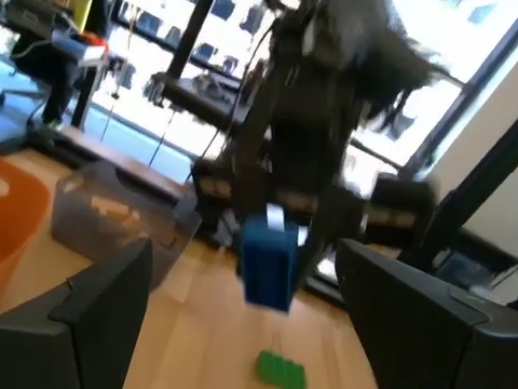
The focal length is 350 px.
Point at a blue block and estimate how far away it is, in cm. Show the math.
Position in the image: (268, 244)
Endpoints: (265, 306), (270, 228)
Size in the image = √((270 - 265)² + (306 - 228)²) = 78 px
True size ≈ 5.3 cm
Depth = focal length × true size / size in the image = 350 × 5.3 / 78 = 23.8 cm
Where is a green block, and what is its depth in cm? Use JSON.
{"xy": [280, 373], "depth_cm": 45.9}
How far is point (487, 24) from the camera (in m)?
2.999
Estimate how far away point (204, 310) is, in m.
0.518
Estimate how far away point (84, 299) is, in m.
0.068
